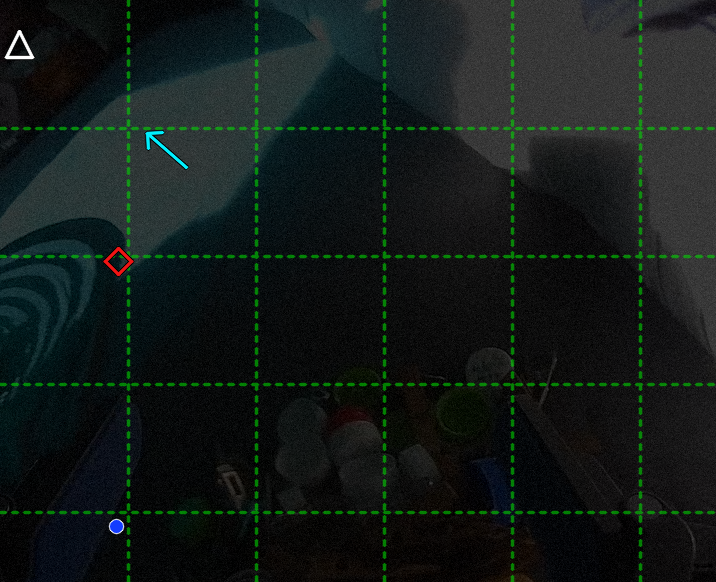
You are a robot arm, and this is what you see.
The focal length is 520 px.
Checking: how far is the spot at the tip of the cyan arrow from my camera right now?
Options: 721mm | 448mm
721mm
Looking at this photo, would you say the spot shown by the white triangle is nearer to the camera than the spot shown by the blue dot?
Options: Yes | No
No
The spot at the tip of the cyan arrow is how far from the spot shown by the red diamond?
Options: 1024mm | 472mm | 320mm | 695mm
320mm
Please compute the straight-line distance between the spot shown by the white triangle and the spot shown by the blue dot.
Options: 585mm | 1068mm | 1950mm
1950mm
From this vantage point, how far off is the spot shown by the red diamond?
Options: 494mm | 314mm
494mm
